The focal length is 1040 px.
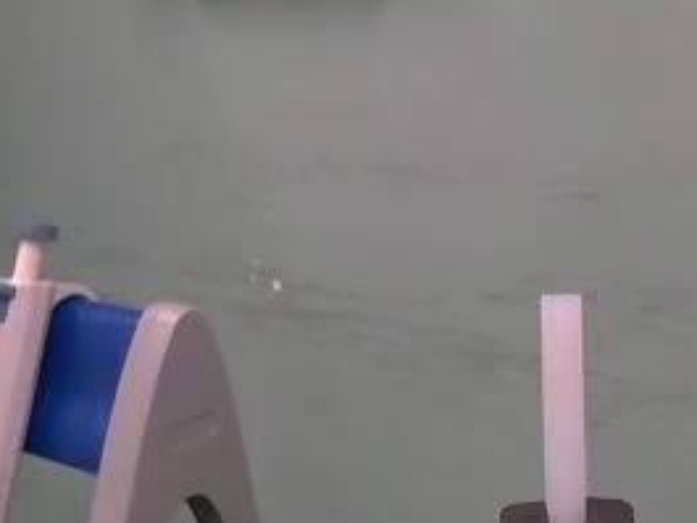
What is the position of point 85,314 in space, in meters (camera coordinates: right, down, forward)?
(-0.114, 0.022, 0.483)

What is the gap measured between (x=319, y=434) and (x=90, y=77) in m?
0.413

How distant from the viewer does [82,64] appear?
3.404 ft

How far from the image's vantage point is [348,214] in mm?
862

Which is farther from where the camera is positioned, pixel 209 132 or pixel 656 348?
pixel 209 132

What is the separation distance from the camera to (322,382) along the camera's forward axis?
90.2 cm

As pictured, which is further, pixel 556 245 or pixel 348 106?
pixel 348 106

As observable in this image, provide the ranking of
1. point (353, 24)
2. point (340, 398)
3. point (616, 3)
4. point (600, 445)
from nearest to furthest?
1. point (616, 3)
2. point (600, 445)
3. point (353, 24)
4. point (340, 398)

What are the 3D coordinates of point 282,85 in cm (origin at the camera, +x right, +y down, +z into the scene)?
(-5.4, -15.0, 88.8)

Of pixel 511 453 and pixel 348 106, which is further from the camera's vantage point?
pixel 348 106

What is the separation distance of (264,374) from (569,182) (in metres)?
0.344

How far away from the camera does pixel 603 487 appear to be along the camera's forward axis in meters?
0.752

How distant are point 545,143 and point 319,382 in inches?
11.70

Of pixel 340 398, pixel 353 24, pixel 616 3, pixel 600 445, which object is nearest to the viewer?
pixel 616 3

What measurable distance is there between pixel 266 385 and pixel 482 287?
24.2 cm

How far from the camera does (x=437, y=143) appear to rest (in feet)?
2.625

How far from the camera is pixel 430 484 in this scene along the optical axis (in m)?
0.847

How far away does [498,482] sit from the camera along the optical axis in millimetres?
807

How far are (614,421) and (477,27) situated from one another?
308 millimetres

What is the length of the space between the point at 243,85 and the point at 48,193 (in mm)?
283

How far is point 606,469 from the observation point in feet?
2.454

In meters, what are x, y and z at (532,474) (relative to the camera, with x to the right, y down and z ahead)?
(0.140, 0.160, 0.786)

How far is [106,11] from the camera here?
3.307ft
